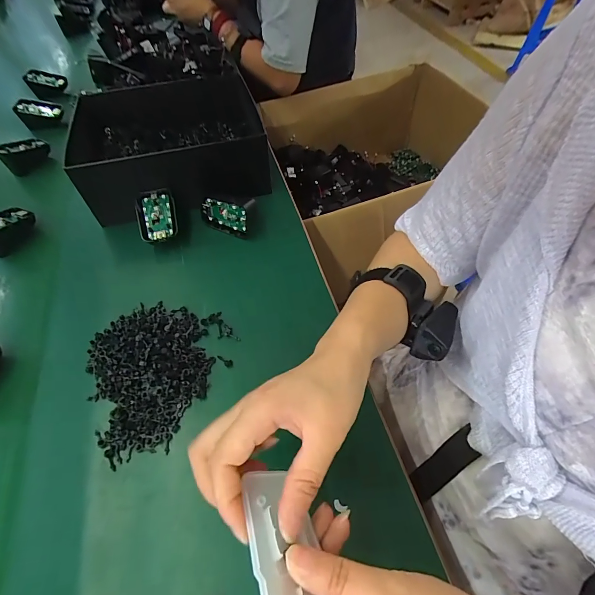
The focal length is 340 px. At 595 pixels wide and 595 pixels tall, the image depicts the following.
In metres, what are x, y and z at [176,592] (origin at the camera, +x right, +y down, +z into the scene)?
(-0.083, 0.201, 0.231)

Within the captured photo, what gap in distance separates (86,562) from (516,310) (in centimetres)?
33.9

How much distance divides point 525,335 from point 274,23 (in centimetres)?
71.2

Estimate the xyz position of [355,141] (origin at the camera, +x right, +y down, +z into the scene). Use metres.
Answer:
(0.155, -0.417, 0.904)

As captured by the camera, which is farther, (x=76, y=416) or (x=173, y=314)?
(x=173, y=314)

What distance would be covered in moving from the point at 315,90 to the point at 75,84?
49.2cm

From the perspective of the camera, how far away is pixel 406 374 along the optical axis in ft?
1.226

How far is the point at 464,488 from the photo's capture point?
10.83 inches

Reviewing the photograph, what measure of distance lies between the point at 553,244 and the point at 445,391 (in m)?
0.174

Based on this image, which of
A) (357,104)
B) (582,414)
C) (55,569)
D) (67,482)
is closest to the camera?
(582,414)

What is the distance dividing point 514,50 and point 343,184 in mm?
1802

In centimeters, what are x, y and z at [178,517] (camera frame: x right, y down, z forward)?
(-9.1, 16.9, 25.9)

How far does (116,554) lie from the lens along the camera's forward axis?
244mm

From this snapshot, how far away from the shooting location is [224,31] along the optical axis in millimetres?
669

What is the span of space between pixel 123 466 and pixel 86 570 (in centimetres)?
6.7

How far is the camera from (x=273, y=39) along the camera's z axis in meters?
0.657

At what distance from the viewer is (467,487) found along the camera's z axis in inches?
10.75

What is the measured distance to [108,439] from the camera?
28.3 centimetres

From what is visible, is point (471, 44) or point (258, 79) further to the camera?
point (471, 44)

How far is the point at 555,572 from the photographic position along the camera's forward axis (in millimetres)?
238

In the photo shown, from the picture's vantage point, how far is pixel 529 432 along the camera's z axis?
20.5cm

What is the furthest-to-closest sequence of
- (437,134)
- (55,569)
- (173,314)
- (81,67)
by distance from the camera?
(437,134), (81,67), (173,314), (55,569)

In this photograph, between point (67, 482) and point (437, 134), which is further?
point (437, 134)
